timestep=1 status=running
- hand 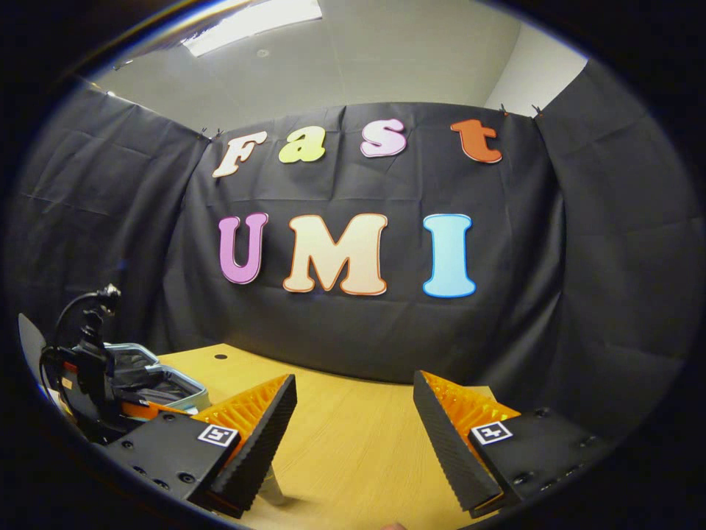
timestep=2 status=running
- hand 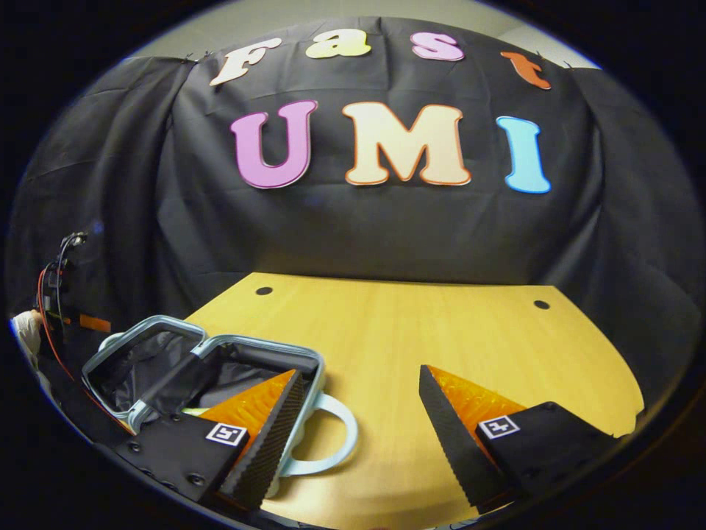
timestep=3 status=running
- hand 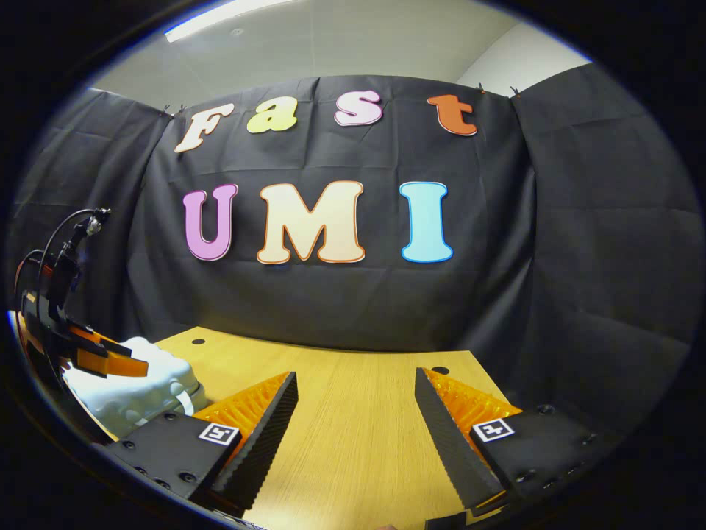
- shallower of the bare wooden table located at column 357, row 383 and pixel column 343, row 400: pixel column 343, row 400
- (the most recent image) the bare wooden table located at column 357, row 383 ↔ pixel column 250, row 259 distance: 59.0 centimetres
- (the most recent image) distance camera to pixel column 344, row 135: 78.8 centimetres
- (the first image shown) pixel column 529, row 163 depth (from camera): 17.8 centimetres
